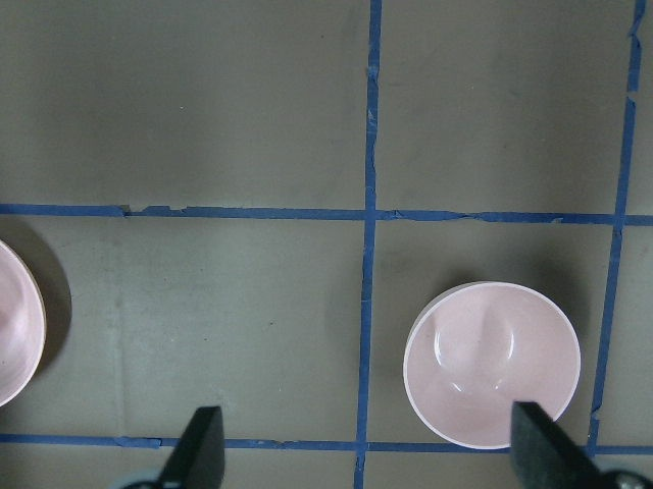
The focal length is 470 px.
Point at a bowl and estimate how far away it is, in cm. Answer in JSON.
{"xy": [493, 366], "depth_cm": 46.4}
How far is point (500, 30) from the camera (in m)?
0.42
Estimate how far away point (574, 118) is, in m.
0.43
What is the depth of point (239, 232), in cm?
44.9
